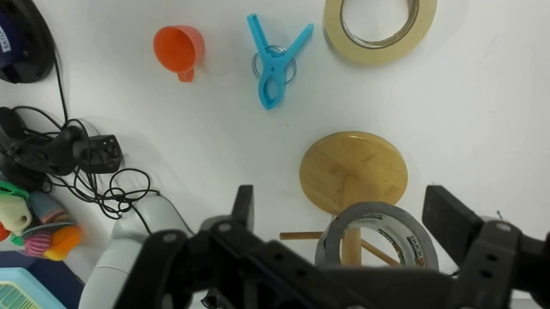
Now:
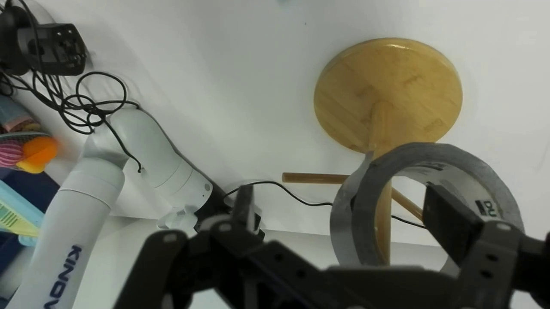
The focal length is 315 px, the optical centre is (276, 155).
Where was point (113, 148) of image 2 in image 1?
[138, 229]
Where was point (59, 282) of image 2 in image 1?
out of view
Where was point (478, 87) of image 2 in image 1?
[417, 160]
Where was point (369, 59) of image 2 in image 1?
[335, 146]
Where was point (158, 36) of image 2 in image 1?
[180, 139]
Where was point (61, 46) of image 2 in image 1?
[105, 152]
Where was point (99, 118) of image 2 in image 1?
[127, 205]
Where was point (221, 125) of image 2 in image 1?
[228, 203]
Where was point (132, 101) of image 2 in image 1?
[154, 189]
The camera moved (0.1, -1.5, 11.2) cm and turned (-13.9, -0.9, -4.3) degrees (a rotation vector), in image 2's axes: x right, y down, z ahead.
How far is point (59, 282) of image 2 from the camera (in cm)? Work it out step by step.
Same point in image 1: out of view, so can't triangulate
Depth by eye ≈ 35.9 cm
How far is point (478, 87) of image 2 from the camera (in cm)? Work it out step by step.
Same point in image 1: (417, 160)
Lens distortion: small
Corrected for the turn = (417, 160) rotated by (13.9, 0.9, 4.3) degrees = (428, 93)
Shift in x = 428 - 478 = -50 px
Pixels from centre = 428 - 276 = 152 px
Depth = (focal length × move right - pixels from centre × move ahead) / shift = (315 × 0.1 - 152 × 11.2) / (-50) = (31.5 - 1702.4) / (-50) = -1670.9 / (-50) = 33.4 cm
